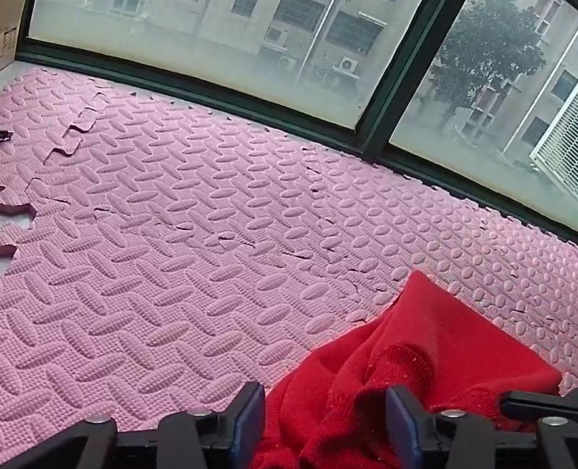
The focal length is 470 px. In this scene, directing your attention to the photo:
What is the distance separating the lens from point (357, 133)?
0.73 meters

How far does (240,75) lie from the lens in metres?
0.69

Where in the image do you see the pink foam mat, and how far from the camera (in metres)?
(175, 242), 0.379 metres

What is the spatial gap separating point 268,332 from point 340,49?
0.50 metres

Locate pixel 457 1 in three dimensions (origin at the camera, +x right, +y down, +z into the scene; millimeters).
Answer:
(234, -345, 582)

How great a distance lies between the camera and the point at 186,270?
0.35m

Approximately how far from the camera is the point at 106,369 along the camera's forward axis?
0.26m

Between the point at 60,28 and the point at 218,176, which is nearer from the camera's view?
the point at 218,176

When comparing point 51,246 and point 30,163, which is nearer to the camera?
point 51,246

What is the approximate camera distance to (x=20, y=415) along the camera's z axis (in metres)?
0.21

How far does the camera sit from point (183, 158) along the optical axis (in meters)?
0.49

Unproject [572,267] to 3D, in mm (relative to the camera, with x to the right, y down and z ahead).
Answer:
(503, 50, 717)

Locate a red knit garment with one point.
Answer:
(334, 414)

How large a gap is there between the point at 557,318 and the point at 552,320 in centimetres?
1.8

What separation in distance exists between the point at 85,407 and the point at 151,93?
502 millimetres

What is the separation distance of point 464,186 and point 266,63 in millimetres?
398

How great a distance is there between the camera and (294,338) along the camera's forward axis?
0.34 meters

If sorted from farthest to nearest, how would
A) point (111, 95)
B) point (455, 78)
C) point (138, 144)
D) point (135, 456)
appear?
point (455, 78) > point (111, 95) > point (138, 144) > point (135, 456)

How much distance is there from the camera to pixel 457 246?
22.80 inches
